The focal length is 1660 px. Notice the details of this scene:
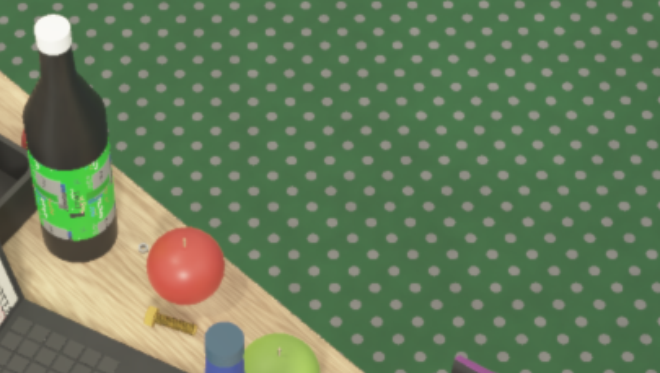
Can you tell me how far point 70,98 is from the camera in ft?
4.77

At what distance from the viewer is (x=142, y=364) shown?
1.54 m

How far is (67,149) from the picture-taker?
1477 mm

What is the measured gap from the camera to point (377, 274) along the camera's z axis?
2.42 metres

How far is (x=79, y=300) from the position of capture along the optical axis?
5.239 feet

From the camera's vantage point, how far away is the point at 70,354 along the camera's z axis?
1.55m

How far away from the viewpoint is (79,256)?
161.4cm

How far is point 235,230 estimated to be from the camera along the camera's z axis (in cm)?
245.6
